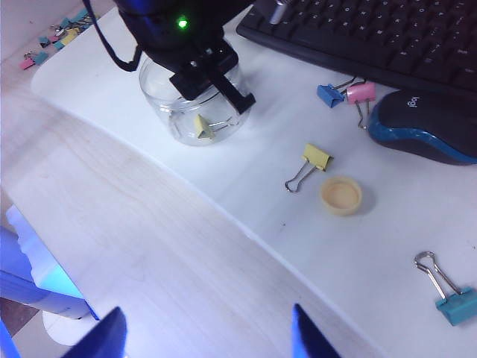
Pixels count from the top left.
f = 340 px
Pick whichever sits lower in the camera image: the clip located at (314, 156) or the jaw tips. The jaw tips.
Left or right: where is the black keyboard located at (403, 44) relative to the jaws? Right.
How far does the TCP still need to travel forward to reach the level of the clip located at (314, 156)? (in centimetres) Approximately 21cm.
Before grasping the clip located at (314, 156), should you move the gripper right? Yes.
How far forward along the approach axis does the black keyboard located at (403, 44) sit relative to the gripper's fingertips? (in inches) Approximately 11in.
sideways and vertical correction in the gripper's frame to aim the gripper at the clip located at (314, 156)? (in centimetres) 7cm right / 6cm down.
